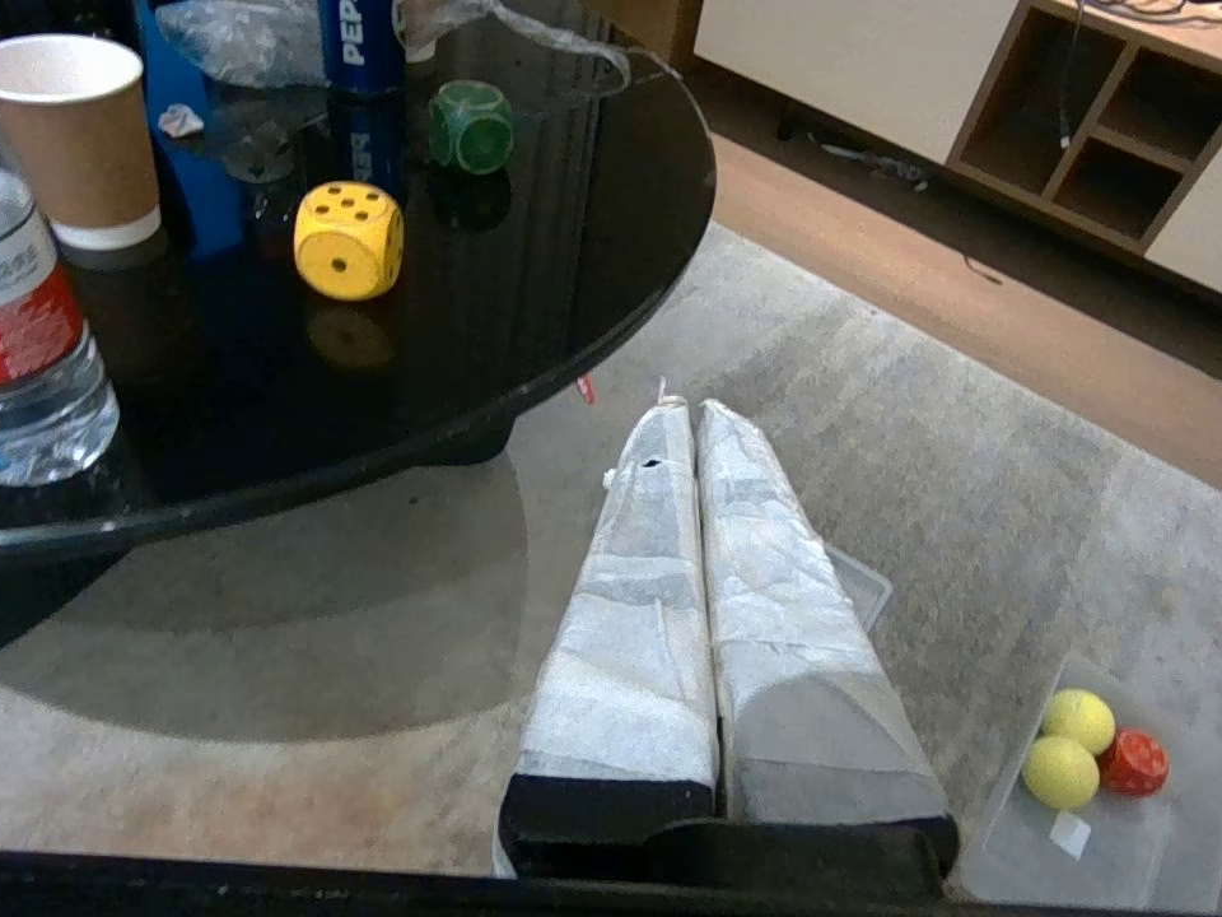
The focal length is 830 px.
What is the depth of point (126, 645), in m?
0.779
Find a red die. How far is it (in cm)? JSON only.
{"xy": [1136, 755], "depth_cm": 79.8}
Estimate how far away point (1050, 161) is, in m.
1.482
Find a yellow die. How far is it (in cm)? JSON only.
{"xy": [349, 218], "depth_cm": 44.9}
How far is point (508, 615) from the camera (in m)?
0.864
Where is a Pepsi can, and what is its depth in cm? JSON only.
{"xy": [365, 68], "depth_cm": 64.5}
